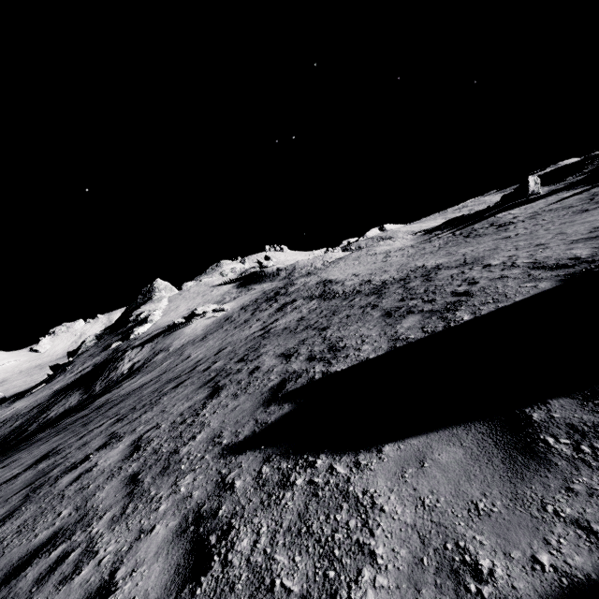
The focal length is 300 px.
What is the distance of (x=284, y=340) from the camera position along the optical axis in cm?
1115

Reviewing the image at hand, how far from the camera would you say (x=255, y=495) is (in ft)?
10.5

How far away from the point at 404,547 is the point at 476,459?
3.17 feet

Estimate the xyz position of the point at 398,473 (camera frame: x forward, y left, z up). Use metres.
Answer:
(2.71, -0.89, -1.57)

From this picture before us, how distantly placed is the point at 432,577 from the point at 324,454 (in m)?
1.69

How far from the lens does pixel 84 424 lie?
1150cm

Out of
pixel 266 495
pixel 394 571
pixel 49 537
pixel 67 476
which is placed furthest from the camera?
pixel 67 476

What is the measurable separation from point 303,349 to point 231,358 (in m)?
4.42

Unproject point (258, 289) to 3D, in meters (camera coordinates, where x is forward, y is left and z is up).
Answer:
(56.25, 7.65, 1.85)

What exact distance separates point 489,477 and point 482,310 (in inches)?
169

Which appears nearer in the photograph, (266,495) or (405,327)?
(266,495)

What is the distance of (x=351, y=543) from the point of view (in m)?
2.24

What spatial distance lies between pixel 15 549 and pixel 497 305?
8546 millimetres

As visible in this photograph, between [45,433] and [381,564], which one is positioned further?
[45,433]

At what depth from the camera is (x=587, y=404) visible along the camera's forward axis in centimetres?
259

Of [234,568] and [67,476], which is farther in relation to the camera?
[67,476]

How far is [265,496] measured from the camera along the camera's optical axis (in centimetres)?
313

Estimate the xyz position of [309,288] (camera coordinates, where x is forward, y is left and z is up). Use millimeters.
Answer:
(27891, -915, 1002)

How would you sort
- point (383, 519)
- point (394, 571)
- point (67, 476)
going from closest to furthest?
point (394, 571) → point (383, 519) → point (67, 476)

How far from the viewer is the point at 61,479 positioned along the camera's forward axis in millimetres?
6059

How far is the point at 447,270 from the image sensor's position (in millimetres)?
12203

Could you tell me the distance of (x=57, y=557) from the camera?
11.7ft

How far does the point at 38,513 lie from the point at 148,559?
11.8 feet
